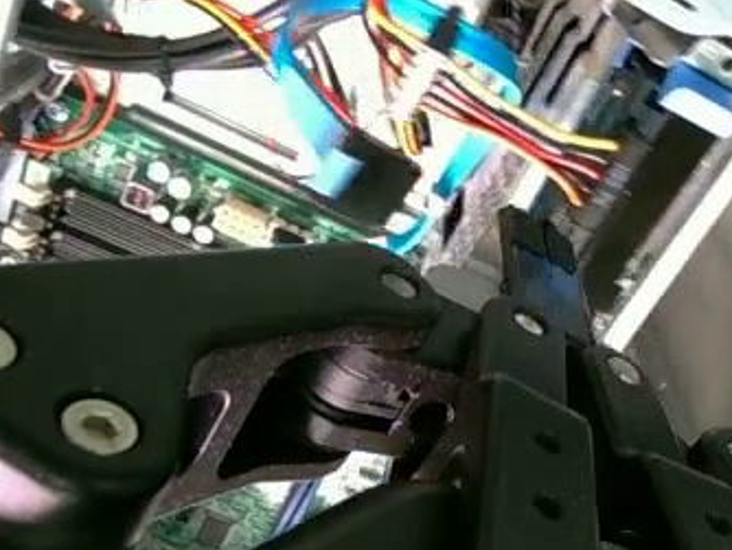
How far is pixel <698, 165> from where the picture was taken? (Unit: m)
0.195

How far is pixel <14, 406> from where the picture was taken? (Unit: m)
0.071

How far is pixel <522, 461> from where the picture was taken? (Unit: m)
0.087

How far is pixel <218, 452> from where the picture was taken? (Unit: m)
0.100

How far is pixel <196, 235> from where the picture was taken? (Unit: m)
0.358

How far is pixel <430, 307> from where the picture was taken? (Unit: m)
0.120

